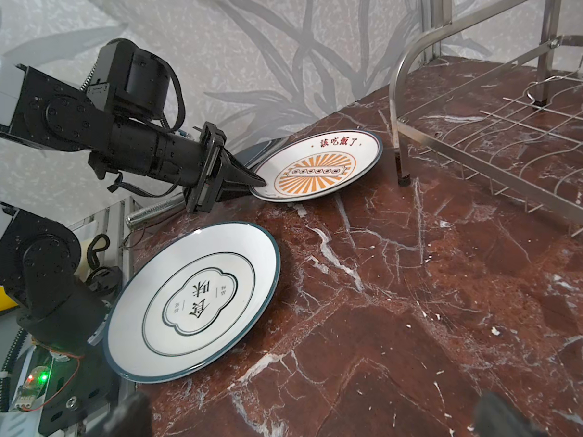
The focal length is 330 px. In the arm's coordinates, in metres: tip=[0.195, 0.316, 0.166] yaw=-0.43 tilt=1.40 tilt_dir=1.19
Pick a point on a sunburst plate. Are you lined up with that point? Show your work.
Sunburst plate: at (317, 170)
Going straight down, the gripper lands: below the picture
Offset right in the picture ≈ -0.022 m
Offset up in the picture ≈ 0.395 m
Picture right, in the arm's axes = (cos(yaw), sin(yaw)) = (cos(-0.43), sin(-0.43)) = (0.909, -0.417)
Picture up, in the arm's axes = (-sin(yaw), cos(yaw)) = (0.417, 0.909)
Move = offset right * picture right + offset up * picture up = -0.022 * (0.909, -0.417) + 0.395 * (0.417, 0.909) = (0.145, 0.368) m
Target = tip + move = (0.195, 0.316) + (0.145, 0.368) = (0.340, 0.684) m
Length of the move = sqrt(0.145^2 + 0.368^2) = 0.396 m
Lined up (within 0.02 m)? 0.396 >= 0.02, so no
